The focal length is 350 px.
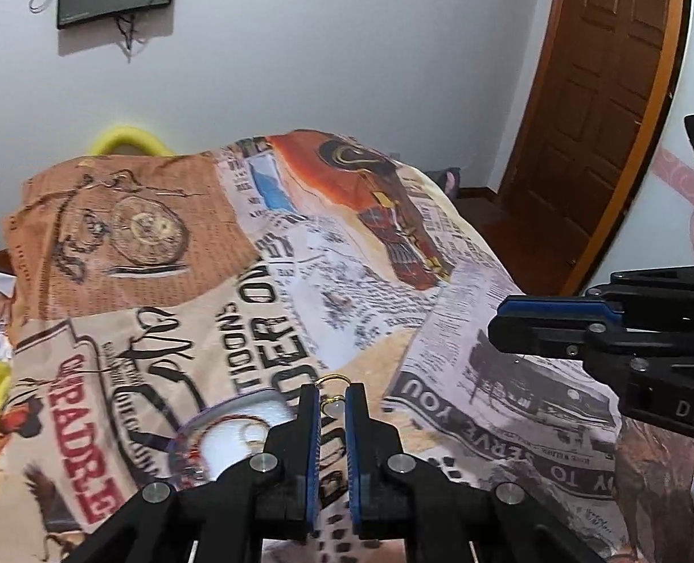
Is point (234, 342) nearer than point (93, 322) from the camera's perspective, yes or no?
Yes

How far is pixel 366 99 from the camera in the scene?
1404 mm

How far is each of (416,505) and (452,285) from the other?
1.205 feet

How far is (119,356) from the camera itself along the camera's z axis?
0.297 m

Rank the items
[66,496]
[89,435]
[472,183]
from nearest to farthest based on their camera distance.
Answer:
[66,496], [89,435], [472,183]

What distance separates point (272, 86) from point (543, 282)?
1521mm

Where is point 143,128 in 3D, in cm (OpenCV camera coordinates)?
(-72.8, -57.2, 102.8)

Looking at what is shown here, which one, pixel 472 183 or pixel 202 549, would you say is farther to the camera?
pixel 472 183

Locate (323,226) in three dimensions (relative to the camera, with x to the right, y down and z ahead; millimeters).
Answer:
(-31, -74, 469)

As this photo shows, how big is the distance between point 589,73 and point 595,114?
0.800 feet

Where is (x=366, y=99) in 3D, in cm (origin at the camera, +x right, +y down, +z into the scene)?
(9.1, -81.0, 140.8)

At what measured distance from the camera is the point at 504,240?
1809 mm

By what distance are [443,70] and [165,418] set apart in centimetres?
179.5

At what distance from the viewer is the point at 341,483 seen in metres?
0.207

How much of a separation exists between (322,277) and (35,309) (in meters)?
0.369

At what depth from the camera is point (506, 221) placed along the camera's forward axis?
199.0 centimetres

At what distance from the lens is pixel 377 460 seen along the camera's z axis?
80 mm

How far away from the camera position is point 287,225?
0.488 m

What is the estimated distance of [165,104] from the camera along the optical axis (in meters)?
1.019

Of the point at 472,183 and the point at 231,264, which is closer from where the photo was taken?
the point at 231,264

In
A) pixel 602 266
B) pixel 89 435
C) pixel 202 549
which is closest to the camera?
pixel 202 549

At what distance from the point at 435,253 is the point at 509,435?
32.9 centimetres

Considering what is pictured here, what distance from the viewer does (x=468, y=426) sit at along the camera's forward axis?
0.236 meters
